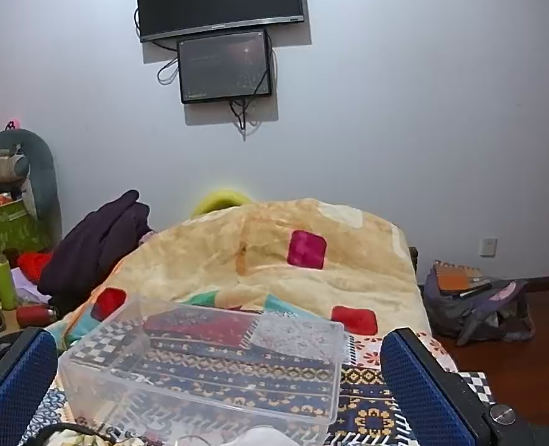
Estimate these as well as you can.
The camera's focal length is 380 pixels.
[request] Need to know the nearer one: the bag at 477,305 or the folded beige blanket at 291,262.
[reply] the folded beige blanket
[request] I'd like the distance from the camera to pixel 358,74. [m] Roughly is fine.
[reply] about 1.5 m
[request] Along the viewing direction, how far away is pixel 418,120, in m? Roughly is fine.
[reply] about 1.6 m
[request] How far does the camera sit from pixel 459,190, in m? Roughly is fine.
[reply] about 1.6 m
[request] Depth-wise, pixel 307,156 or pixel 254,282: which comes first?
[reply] pixel 254,282
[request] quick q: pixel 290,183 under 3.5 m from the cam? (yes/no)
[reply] yes
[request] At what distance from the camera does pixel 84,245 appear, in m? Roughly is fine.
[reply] about 1.0 m
